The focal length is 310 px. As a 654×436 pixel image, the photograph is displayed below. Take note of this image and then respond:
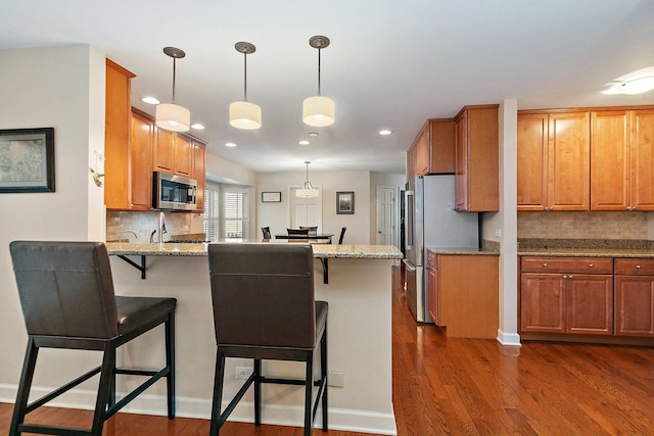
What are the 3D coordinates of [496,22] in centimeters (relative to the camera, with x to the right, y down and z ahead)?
(98, -113, 181)

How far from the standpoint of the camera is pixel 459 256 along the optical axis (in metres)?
3.20

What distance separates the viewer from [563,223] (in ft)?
11.4

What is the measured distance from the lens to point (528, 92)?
9.23 feet

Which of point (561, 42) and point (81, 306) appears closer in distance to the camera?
point (81, 306)

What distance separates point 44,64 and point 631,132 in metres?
4.98

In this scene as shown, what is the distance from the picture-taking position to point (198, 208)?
4.57 meters

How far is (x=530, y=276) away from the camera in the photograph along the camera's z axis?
301 cm

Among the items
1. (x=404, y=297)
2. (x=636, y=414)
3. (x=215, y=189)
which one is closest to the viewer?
(x=636, y=414)

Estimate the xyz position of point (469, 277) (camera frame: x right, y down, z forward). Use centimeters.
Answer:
(145, 60, 319)

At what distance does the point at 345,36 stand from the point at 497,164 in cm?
211

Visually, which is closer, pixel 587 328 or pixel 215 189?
pixel 587 328

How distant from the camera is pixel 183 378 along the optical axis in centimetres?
193

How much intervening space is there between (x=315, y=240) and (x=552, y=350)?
330 cm

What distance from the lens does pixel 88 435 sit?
4.48ft

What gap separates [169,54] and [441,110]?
2.60 meters

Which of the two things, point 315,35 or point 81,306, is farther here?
point 315,35

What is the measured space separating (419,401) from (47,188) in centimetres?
280

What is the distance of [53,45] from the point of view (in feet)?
6.68

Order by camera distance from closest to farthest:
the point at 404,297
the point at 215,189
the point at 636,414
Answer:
the point at 636,414
the point at 404,297
the point at 215,189

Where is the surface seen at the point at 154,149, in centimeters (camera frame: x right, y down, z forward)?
(-192, -76, 348)

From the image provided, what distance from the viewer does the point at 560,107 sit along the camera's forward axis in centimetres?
316

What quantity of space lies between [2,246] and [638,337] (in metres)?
5.20
